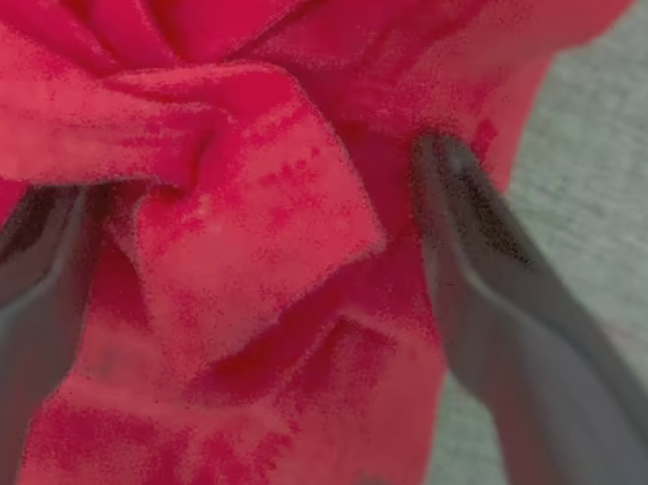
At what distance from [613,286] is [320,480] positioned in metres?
0.048

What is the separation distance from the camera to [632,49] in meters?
0.108

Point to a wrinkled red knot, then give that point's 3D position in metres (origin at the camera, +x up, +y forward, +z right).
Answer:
(333, 25), at (0.025, 0.091, 0.001)

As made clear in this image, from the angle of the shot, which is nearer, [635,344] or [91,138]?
[91,138]

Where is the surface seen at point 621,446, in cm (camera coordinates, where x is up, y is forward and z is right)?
(-1.7, 7.2, 2.4)

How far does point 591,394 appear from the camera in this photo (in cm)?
7.5

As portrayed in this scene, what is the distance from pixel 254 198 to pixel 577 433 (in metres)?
0.038

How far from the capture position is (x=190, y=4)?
0.090 metres

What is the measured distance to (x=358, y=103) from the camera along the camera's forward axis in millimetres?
100

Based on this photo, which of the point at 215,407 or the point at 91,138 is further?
the point at 215,407

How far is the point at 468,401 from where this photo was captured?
0.393ft

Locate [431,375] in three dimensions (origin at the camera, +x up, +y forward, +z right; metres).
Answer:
(-0.017, 0.111, 0.014)

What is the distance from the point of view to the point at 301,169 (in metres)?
0.086

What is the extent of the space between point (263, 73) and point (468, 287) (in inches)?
1.24

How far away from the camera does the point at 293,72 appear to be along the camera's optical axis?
0.095 meters

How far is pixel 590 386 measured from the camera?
0.076m

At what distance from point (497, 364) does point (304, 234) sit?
23 mm

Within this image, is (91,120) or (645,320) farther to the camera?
(645,320)
